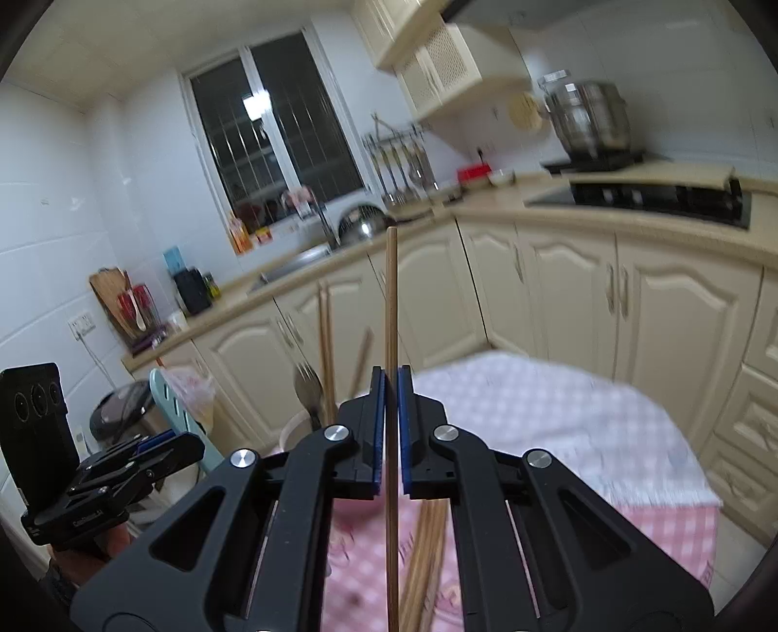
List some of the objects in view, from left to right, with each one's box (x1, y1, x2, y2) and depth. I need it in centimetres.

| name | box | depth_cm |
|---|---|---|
| orange bottle | [229, 216, 253, 254] | 157.4 |
| metal fork | [294, 362, 323, 431] | 29.2 |
| metal faucet | [309, 197, 339, 250] | 158.7 |
| black gas stove | [542, 151, 644, 175] | 61.3 |
| stainless steel pot | [546, 81, 631, 157] | 63.0 |

